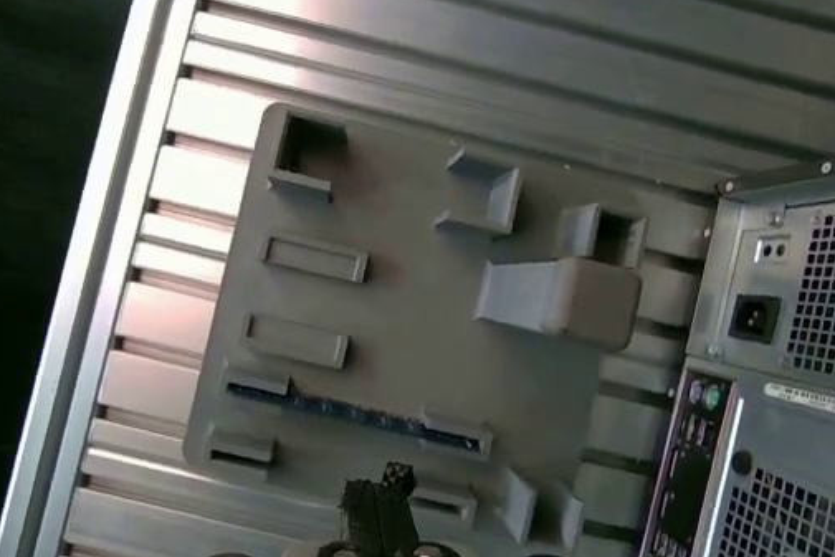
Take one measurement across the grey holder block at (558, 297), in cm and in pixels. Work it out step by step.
Physical size ≈ 2.7 cm
Edges: (549, 334), (568, 259)
Apparent size = √((568 - 549)² + (334 - 259)²) = 77 px
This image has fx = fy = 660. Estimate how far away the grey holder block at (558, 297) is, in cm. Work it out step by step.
Depth = focal length · physical size / apparent size = 660 · 2.7 / 77 = 23.1 cm
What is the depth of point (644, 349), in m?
0.375
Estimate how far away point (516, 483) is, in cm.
34.7
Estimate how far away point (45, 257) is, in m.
1.194
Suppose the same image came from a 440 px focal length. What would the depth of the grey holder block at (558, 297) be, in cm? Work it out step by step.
Depth = focal length · physical size / apparent size = 440 · 2.7 / 77 = 15.4 cm
